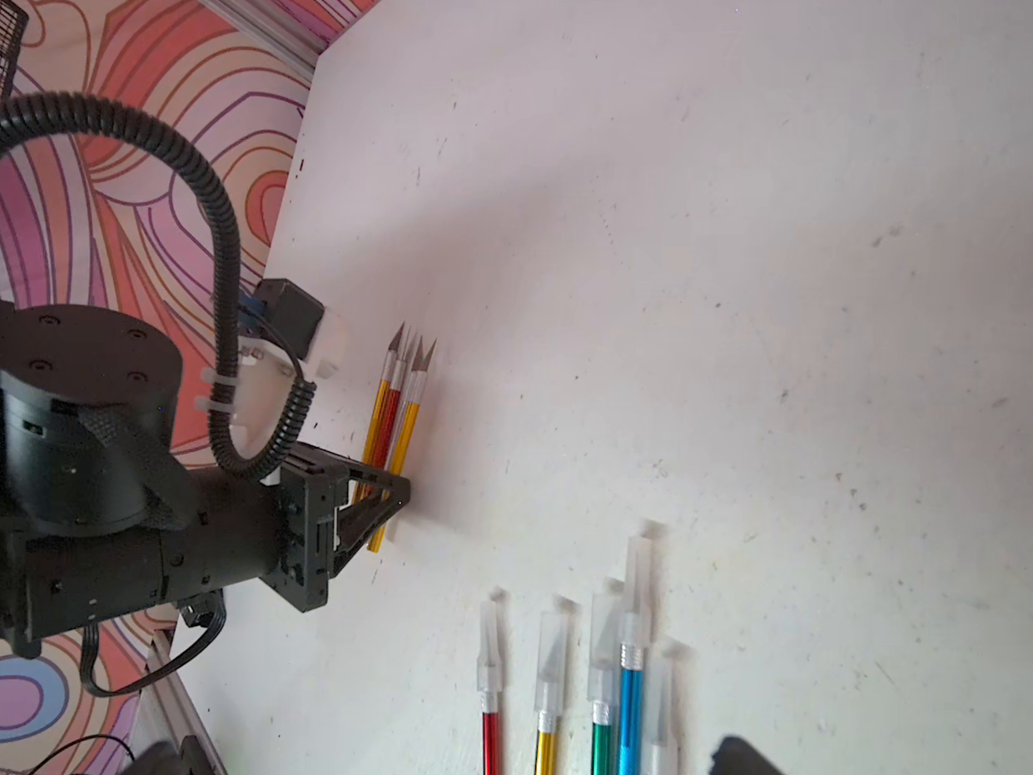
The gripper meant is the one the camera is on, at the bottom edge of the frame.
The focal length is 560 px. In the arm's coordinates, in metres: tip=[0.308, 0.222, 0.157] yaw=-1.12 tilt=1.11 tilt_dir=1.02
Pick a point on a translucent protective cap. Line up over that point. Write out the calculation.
Translucent protective cap: at (553, 658)
Going straight down, the gripper lands at: (773, 739)
Offset right in the image ≈ -0.085 m
Offset up in the image ≈ 0.027 m
Image right, in the arm's axes = (cos(yaw), sin(yaw)) = (cos(-1.12), sin(-1.12)) = (0.436, -0.900)
Image up, in the arm's axes = (-sin(yaw), cos(yaw)) = (0.900, 0.436)
Move = offset right × image right + offset up × image up = -0.085 × (0.436, -0.900) + 0.027 × (0.900, 0.436) = (-0.013, 0.088) m
Target = tip + move = (0.308, 0.222) + (-0.013, 0.088) = (0.295, 0.310) m
Length of the move = √((-0.013)² + 0.088²) = 0.089 m
Lined up before the move (within 0.02 m)? 0.089 ≥ 0.02, so no
